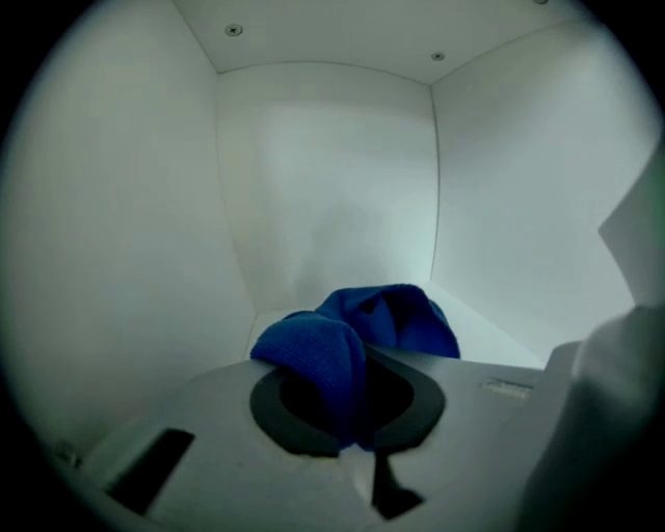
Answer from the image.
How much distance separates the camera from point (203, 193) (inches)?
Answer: Around 4 inches.
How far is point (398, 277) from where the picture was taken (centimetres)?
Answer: Looks like 23 centimetres.
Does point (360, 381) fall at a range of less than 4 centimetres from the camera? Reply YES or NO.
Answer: NO
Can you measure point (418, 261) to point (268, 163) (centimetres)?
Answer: Around 24 centimetres, point to point.
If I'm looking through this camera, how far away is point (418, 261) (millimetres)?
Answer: I'd estimate 225 millimetres.
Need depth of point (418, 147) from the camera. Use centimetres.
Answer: Estimated at 16 centimetres.
